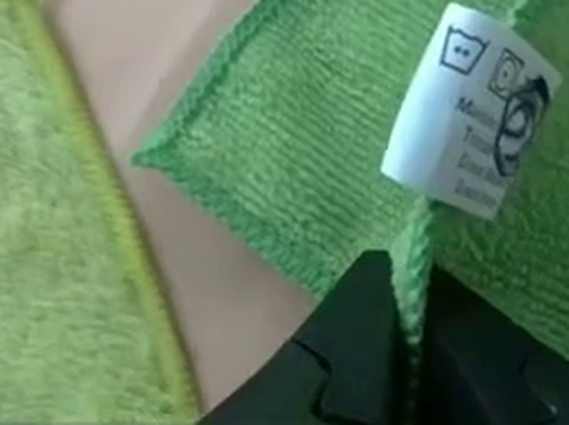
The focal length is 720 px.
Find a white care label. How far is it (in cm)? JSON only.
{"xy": [470, 111], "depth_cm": 9.1}
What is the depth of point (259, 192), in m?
0.13
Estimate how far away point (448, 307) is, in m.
0.09
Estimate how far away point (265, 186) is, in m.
0.13
